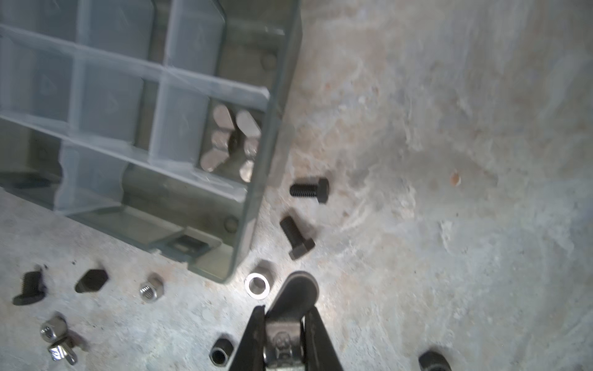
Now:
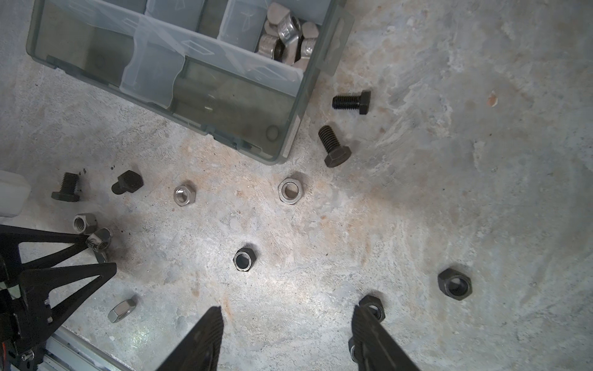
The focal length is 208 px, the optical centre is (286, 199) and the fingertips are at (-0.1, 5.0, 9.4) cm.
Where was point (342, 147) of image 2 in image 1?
[304, 243]
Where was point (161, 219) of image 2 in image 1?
[132, 312]
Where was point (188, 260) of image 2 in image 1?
[165, 352]
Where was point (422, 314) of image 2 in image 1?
out of view
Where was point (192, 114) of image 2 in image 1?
[146, 206]
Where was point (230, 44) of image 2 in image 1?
[166, 162]
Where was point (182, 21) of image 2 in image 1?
[116, 127]
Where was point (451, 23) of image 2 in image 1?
[404, 99]
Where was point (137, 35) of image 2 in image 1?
[66, 151]
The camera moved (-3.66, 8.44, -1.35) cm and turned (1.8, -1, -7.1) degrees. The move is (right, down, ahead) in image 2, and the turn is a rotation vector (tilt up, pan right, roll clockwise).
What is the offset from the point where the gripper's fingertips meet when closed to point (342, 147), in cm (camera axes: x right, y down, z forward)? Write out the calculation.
Same point in image 1: (304, 243)
Lens distortion: small
Corrected for the turn = (304, 243) rotated by (-1.8, 1, 7.1) degrees = (302, 252)
Parallax in y = 252 − 147 = 105 px
Pixels from centre = 252 − 199 = 53 px
Depth = (focal length × move down − pixels from centre × move ahead) / parallax = (208 × 8.44 − 53 × (-1.35)) / 105 = (1755.52 − (-71.55)) / 105 = 1827.07 / 105 = 17.4 cm
Right of the camera ≈ 4.8 cm
Down from the camera ≈ -4.0 cm
From the fingertips = (right, down, depth) − fingertips = (4.8, -4.0, 17.4) − (-0.1, 5.0, 9.4) = (4.9, -9.0, 8.0) cm
Between the fingers? no
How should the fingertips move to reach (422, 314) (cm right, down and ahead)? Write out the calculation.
Same point in image 1: out of view, so can't triangulate
Estimated depth ≈ 19.4 cm
Right of the camera ≈ 12.8 cm
Down from the camera ≈ 10.0 cm
From the fingertips = (right, down, depth) − fingertips = (12.8, 10.0, 19.4) − (-0.1, 5.0, 9.4) = (12.9, 5.0, 10.0) cm
Between the fingers? no
